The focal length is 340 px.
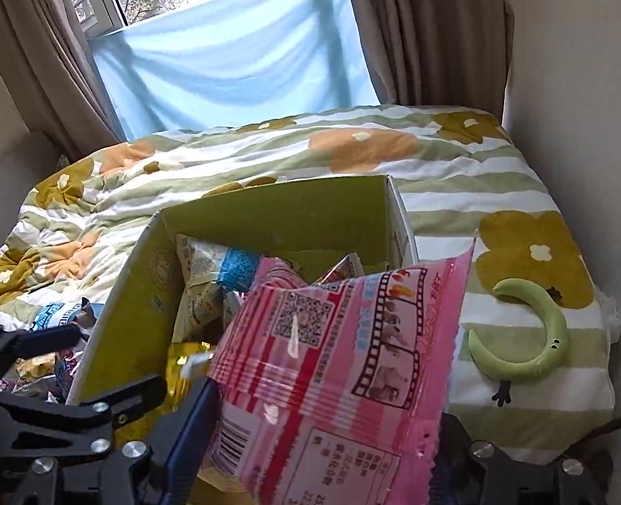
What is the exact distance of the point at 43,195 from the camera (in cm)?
105.7

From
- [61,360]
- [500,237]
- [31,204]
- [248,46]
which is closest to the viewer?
[61,360]

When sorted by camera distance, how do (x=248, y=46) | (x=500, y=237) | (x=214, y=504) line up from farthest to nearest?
(x=248, y=46) > (x=500, y=237) > (x=214, y=504)

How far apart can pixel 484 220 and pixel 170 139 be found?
1228 millimetres

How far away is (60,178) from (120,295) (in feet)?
4.293

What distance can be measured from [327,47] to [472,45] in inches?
23.56

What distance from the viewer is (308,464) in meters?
0.072

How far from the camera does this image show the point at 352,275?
0.278 metres

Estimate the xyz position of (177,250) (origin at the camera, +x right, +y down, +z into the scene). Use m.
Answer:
(-0.144, -0.005, 0.343)

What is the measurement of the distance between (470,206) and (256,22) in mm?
1162

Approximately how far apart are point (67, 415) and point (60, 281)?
3.506ft

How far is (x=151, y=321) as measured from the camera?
0.298 meters

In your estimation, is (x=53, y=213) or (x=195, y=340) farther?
(x=53, y=213)

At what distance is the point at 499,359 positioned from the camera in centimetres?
43.0

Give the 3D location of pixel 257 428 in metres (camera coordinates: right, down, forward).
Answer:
(-0.015, 0.048, 0.081)

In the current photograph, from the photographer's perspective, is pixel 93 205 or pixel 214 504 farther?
pixel 93 205

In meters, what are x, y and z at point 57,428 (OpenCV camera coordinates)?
(-0.094, 0.060, 0.082)

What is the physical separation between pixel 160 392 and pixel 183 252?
222 millimetres

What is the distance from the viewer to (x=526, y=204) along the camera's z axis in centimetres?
63.9

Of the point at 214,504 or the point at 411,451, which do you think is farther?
the point at 214,504

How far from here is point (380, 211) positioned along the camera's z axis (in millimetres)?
318

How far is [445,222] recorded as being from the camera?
0.660 metres

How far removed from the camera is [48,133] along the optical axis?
128.6 cm
